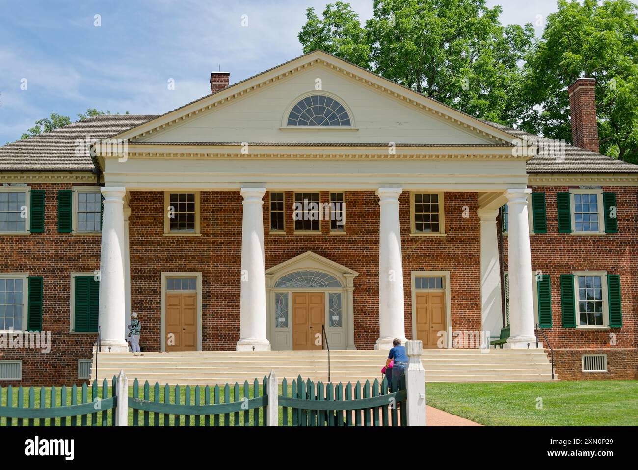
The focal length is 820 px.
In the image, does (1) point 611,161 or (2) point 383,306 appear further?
(1) point 611,161

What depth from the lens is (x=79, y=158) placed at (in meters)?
30.4

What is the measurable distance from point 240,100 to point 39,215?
861 centimetres

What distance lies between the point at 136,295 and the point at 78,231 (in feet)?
10.2

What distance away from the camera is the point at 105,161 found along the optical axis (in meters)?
26.3

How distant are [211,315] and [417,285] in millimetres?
7730

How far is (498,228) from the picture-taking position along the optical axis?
103 ft

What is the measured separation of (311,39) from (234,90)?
21650 millimetres

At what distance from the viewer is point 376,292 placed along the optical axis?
3056 centimetres

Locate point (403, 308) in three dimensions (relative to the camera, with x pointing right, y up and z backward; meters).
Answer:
(2.79, -2.41, -27.06)

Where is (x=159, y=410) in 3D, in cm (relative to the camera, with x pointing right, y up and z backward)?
(-201, -222, -1039)

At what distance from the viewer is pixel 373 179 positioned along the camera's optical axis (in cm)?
2703

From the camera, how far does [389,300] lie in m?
26.3

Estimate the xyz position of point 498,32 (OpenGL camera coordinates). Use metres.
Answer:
(10.27, 11.57, -46.94)

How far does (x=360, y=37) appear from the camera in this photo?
152 ft

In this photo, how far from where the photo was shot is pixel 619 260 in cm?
3123

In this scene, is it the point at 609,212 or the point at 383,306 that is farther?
the point at 609,212

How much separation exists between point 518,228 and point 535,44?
2472 centimetres

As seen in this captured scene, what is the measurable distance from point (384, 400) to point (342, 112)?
1741 cm

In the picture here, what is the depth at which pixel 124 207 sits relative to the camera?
28953 mm
